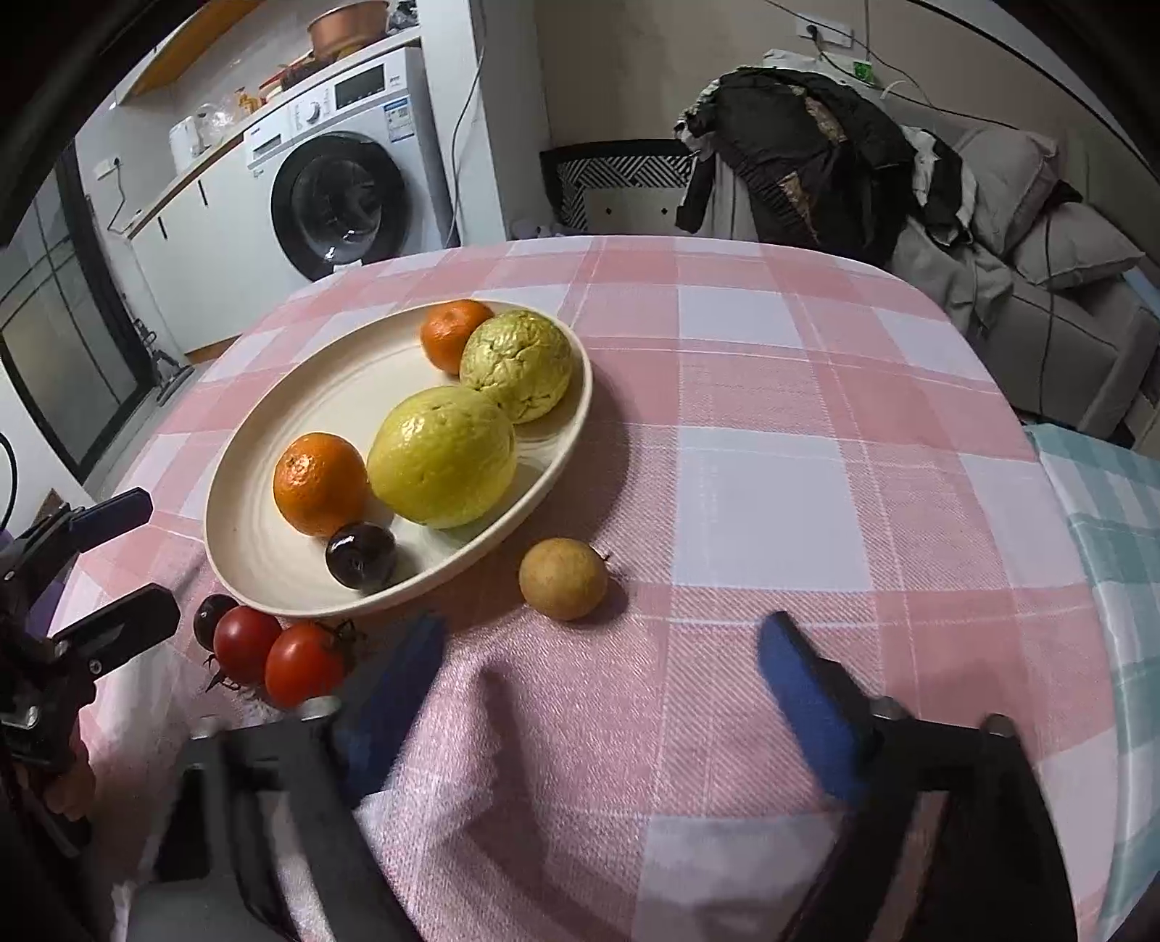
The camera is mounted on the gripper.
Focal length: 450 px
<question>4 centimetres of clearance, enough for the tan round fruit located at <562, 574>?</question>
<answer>yes</answer>
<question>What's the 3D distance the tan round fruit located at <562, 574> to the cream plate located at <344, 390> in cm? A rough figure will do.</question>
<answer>19 centimetres</answer>
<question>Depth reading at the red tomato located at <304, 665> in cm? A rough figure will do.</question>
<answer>11 centimetres</answer>
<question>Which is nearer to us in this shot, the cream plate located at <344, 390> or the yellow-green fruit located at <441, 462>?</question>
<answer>the yellow-green fruit</answer>
